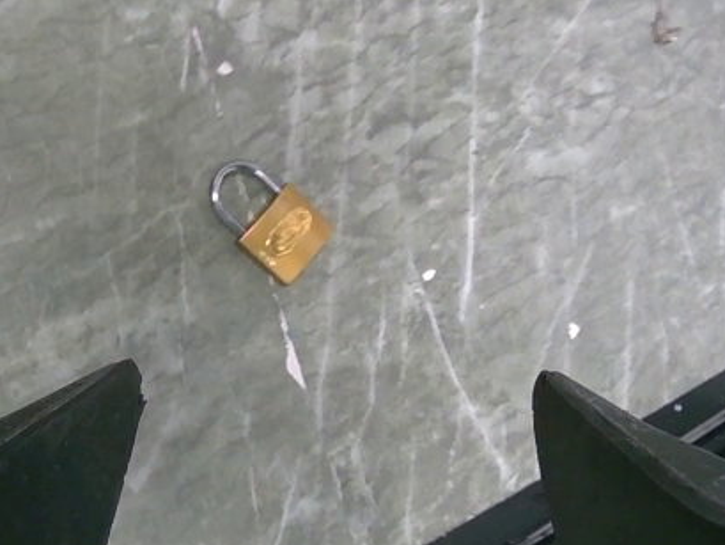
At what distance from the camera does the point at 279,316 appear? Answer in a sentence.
Looking through the camera, the point at 279,316 is about 0.33 metres away.

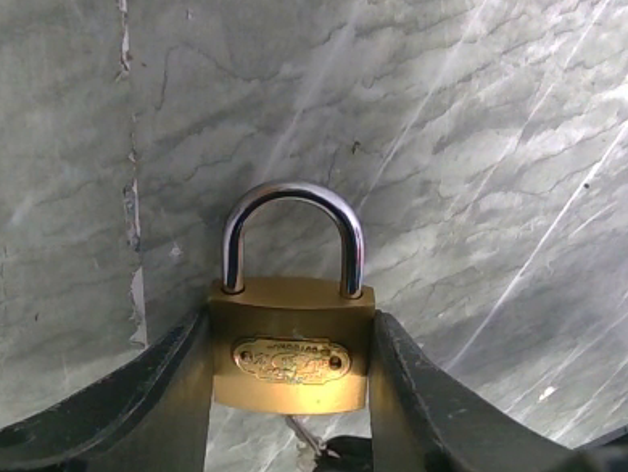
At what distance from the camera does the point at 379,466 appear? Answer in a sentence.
Looking through the camera, the point at 379,466 is about 0.12 metres away.

